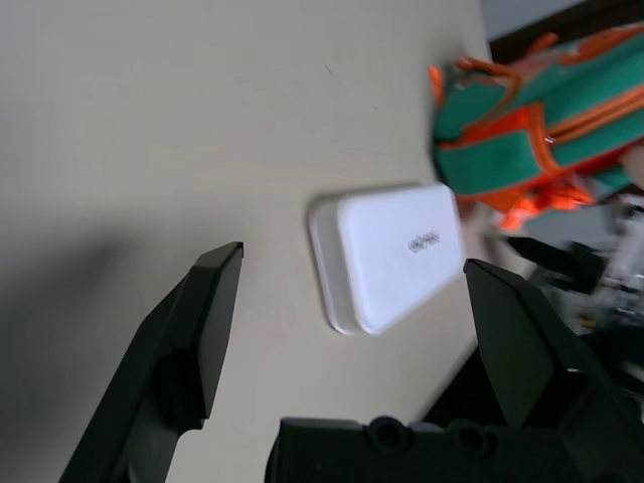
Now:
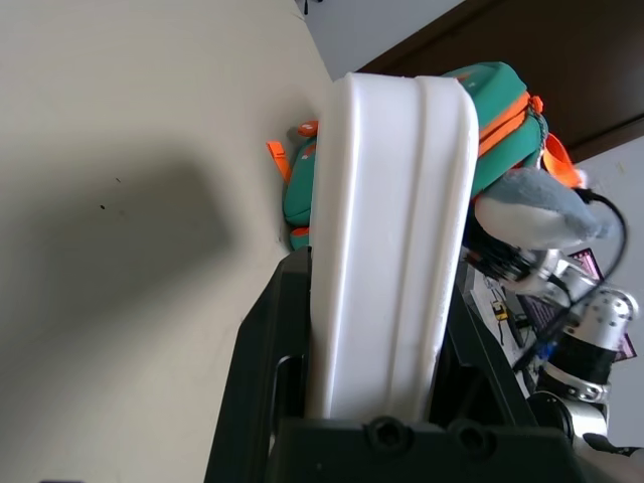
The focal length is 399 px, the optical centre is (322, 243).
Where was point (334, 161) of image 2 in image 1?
moved
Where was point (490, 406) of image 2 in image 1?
on the gripper
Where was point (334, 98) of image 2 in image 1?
moved
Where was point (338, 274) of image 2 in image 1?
moved
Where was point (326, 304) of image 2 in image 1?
moved
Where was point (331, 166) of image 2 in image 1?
moved
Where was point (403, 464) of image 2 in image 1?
on the gripper
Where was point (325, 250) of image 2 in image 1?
moved
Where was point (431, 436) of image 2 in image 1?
on the gripper
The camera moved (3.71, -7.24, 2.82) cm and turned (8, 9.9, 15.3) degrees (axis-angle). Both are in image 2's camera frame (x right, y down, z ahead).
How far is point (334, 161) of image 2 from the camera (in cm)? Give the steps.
Same point in image 1: it moved, so can't triangulate
Estimated depth: about 7.5 cm
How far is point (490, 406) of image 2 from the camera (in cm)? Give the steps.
Same point in image 1: it moves with the camera, so can't triangulate
Estimated depth: about 7.7 cm
